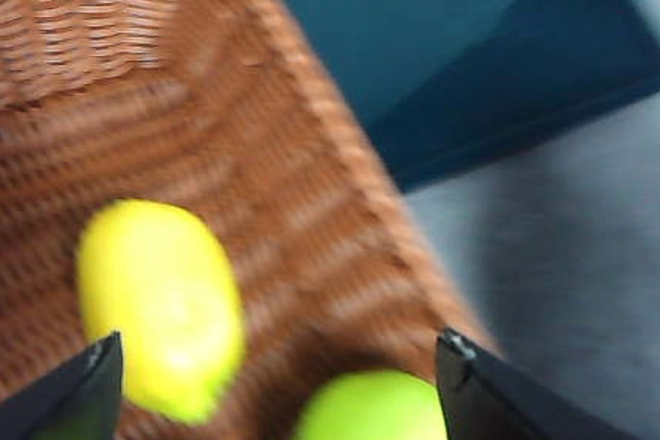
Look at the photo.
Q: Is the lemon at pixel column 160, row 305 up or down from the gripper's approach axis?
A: down
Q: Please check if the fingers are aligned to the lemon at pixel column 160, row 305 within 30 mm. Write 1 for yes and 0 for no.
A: 0
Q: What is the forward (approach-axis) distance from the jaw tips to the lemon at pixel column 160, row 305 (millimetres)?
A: 96
